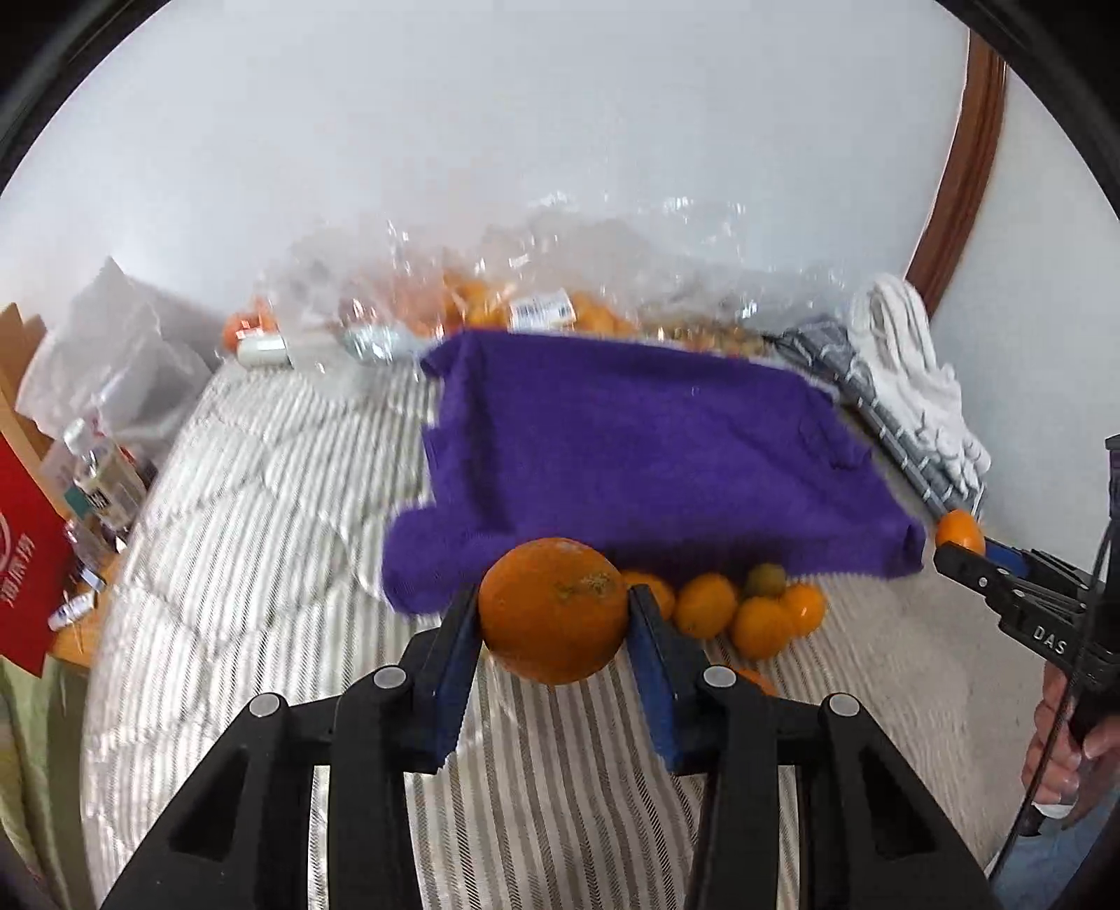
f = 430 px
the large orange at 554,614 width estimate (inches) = 1.5
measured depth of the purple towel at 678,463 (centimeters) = 29.9
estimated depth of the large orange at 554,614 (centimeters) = 10.1
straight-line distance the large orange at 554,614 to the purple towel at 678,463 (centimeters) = 22.2
